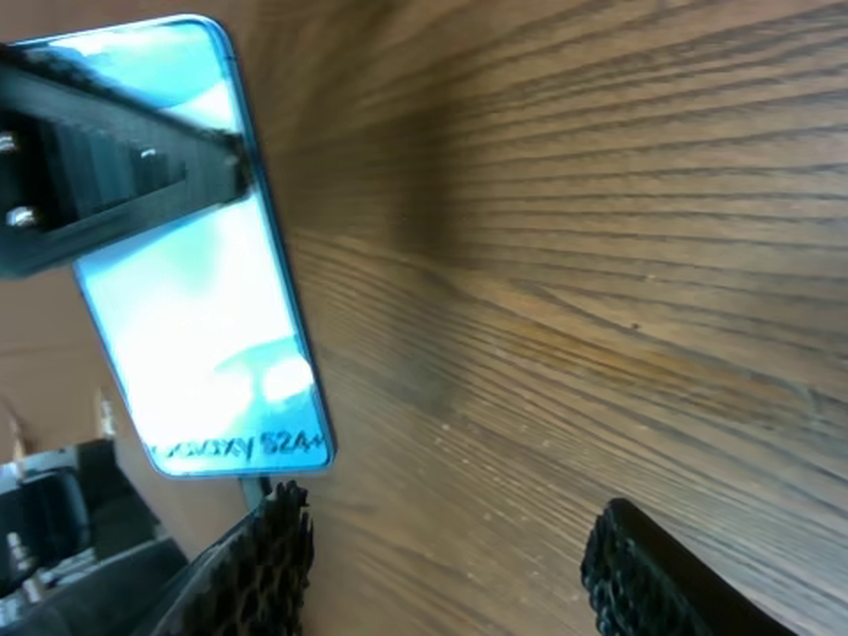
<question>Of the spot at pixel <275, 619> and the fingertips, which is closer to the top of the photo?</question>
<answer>The fingertips.</answer>
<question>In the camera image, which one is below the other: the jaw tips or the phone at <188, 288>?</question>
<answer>The jaw tips.</answer>
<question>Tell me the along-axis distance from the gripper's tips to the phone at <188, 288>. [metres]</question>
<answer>Approximately 0.106 metres.</answer>
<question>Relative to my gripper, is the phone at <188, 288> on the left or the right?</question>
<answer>Left.</answer>
